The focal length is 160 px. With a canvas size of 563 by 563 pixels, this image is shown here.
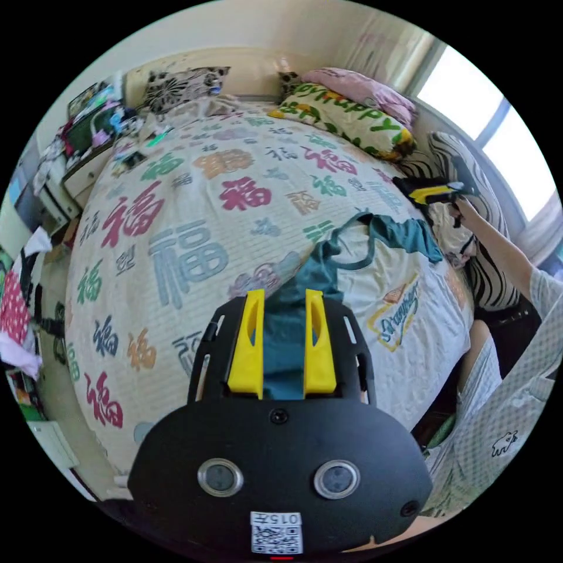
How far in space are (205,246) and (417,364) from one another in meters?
0.530

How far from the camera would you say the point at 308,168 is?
1.466 ft

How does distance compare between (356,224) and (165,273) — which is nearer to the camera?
(165,273)

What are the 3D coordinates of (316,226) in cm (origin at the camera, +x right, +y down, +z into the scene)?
(7.6, -13.7, 35.5)

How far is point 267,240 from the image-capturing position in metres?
0.321

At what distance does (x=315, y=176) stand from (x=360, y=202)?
0.156 m

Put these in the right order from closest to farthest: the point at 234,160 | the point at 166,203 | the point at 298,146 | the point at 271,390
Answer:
the point at 271,390 < the point at 166,203 < the point at 234,160 < the point at 298,146

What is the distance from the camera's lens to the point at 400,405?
247 mm

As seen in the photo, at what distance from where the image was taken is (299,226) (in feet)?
1.140

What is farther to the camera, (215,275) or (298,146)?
(298,146)

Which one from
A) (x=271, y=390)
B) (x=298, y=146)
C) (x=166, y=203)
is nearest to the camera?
(x=271, y=390)

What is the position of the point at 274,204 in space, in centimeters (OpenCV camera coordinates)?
(-2.0, -19.4, 36.1)

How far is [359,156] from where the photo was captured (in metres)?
0.611

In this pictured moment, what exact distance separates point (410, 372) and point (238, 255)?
0.448m

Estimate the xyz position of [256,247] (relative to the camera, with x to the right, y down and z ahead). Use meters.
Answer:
(-0.052, -0.076, 0.310)

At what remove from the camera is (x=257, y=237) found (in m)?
0.319

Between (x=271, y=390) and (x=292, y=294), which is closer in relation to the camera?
(x=271, y=390)

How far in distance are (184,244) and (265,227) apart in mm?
169

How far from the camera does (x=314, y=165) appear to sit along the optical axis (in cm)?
46.3

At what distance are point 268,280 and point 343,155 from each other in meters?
0.701

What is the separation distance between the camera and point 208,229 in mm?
306

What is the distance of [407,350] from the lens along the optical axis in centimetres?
29.0

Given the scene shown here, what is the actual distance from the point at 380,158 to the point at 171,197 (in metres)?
1.069
